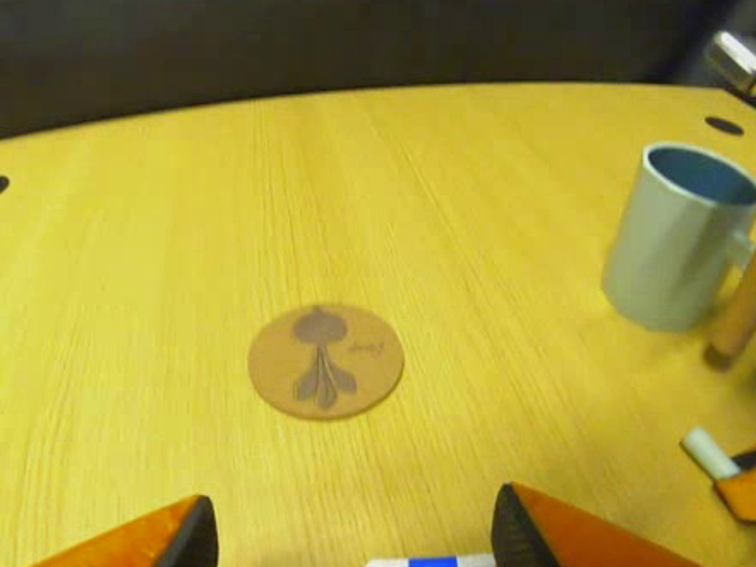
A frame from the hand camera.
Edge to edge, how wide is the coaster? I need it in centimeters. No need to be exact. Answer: 8
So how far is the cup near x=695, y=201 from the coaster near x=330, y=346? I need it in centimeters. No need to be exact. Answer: 21
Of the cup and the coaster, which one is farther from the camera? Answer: coaster
